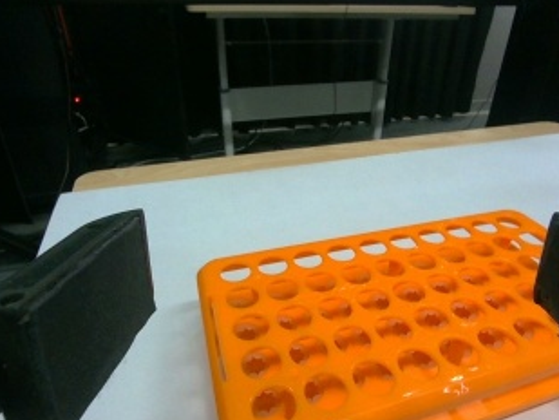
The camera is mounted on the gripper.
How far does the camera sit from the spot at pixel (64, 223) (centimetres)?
37.3 centimetres.
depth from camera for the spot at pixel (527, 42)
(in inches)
About 52.1 inches from the camera.
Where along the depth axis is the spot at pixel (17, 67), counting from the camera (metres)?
Approximately 1.197 metres.
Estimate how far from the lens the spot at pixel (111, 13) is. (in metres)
Somewhere near 1.624 metres.
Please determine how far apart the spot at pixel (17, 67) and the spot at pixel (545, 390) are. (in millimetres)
About 1444 millimetres apart.
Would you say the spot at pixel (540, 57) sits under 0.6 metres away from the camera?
no
